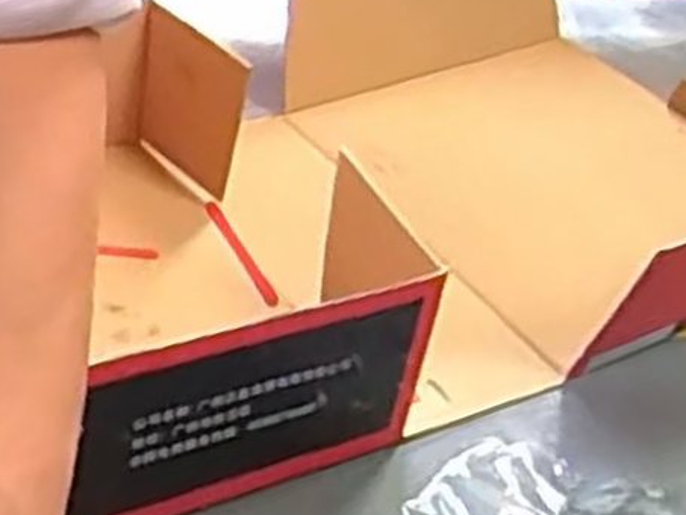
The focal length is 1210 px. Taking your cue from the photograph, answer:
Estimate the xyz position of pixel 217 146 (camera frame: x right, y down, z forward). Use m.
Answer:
(-0.066, -0.058, 0.624)

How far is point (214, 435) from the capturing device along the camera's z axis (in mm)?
451

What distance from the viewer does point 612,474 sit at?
52.8 centimetres

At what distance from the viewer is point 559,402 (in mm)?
570

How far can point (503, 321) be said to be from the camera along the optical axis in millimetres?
601

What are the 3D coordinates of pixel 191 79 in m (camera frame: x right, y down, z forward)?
(-0.080, -0.093, 0.625)

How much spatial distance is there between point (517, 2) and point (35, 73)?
543mm

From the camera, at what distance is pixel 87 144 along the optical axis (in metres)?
0.337

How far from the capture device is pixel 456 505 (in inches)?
19.46

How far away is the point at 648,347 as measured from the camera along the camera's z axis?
0.603 metres

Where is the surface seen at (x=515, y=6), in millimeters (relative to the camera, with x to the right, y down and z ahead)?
(114, -168, 816)

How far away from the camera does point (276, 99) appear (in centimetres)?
72.4

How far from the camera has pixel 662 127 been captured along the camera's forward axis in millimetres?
759
